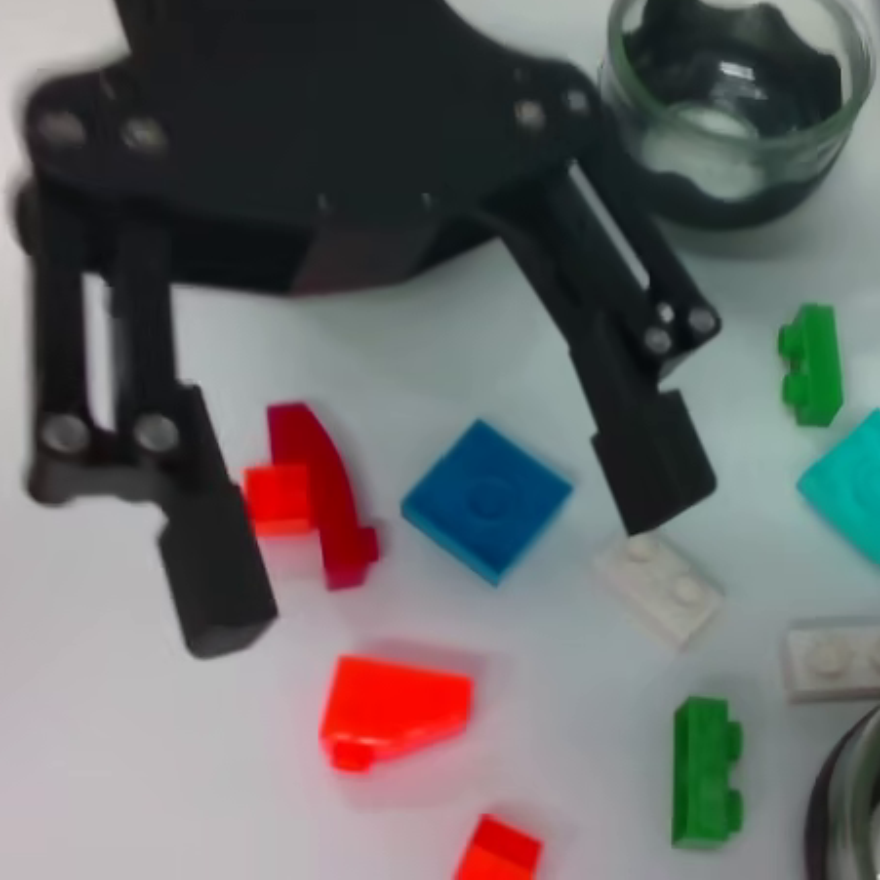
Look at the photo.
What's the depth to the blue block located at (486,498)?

30.0 cm

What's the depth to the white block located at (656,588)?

30.5 cm

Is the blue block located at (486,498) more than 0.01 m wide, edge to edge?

yes

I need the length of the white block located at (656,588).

3.1 cm

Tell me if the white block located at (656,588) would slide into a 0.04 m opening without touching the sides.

yes

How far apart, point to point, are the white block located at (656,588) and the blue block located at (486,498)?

5.0 cm

